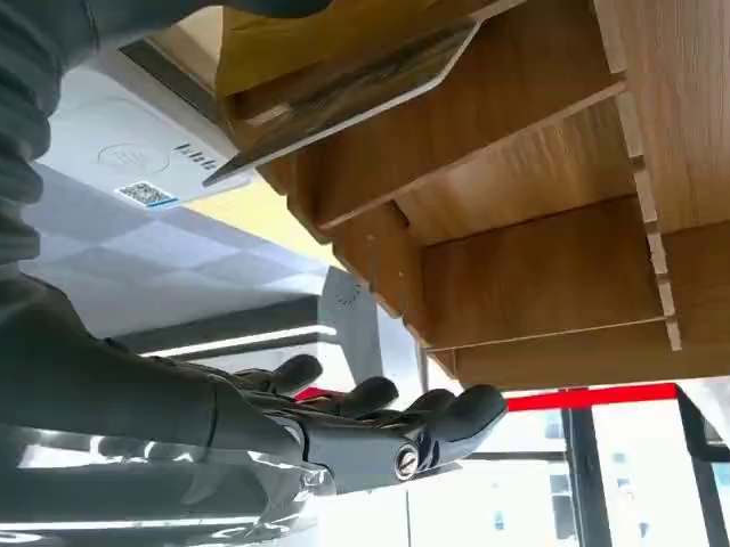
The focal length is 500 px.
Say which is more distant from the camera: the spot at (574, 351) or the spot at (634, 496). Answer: The spot at (634, 496)
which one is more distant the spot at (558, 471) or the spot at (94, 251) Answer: The spot at (558, 471)
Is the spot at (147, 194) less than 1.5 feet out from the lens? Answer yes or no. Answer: Yes
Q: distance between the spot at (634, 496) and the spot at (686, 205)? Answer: 12 feet
